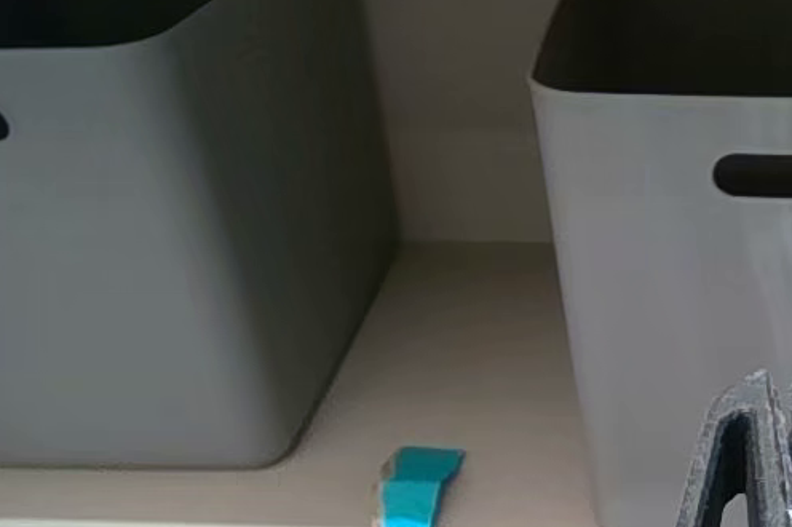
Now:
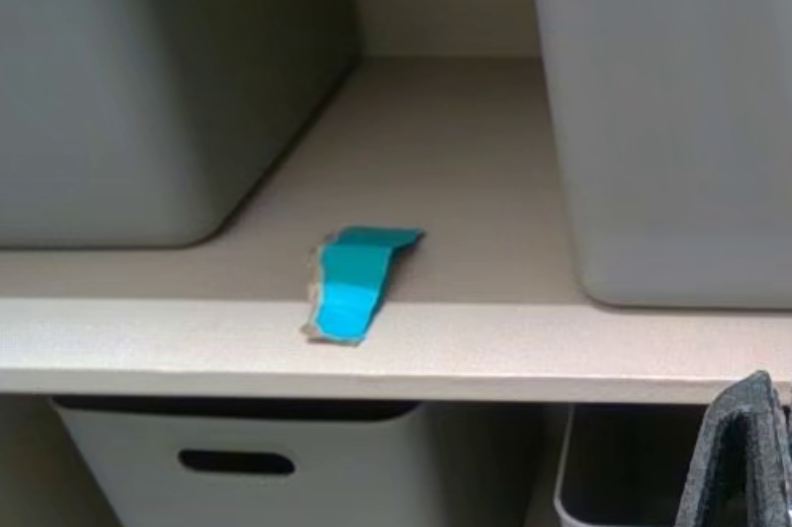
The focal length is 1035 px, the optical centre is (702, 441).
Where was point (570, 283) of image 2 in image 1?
[591, 516]
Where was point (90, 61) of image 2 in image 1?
[192, 339]
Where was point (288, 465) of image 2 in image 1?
out of view
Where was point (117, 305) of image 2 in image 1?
out of view
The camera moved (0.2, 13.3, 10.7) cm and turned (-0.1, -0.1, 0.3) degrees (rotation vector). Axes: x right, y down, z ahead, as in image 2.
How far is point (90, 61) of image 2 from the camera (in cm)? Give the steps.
Same point in image 1: (192, 339)
Lens distortion: too large to triangulate
Depth by eye ≈ 52.5 cm
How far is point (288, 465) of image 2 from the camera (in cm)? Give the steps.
Same point in image 1: out of view, so can't triangulate
Depth by eye ≈ 69.1 cm
